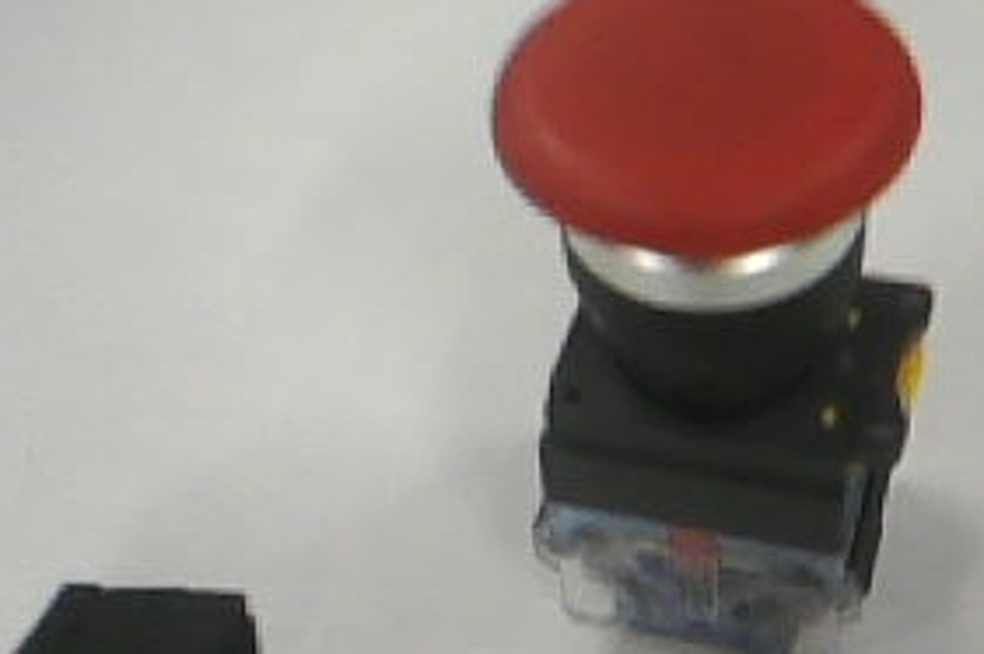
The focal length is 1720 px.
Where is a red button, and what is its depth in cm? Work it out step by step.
Pixel: (705, 106)
Opposite edges: (495, 108), (919, 108)
Size in the image = 919 - 495 = 424 px
Physical size ≈ 3.2 cm
Depth = focal length × physical size / size in the image = 1720 × 3.2 / 424 = 13.0 cm
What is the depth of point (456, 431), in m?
0.21
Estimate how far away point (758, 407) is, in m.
0.15
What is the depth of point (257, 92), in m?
0.26
